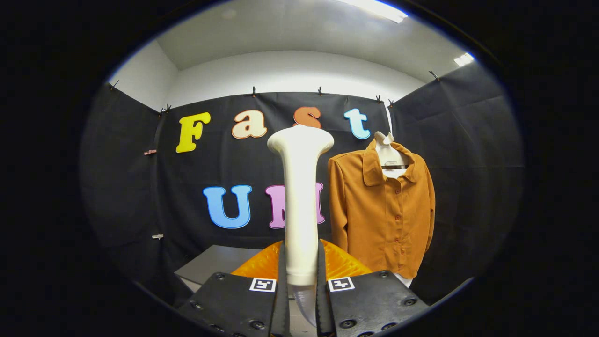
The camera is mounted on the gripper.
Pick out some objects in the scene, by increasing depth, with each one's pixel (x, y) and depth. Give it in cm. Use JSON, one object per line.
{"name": "orange button-up shirt", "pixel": [384, 222], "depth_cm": 41.9}
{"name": "white mannequin torso", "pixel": [388, 155], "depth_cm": 47.4}
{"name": "yellow letter F", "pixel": [192, 125], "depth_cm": 84.1}
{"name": "blue letter U", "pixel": [214, 195], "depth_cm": 85.5}
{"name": "black curtain", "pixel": [219, 158], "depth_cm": 88.1}

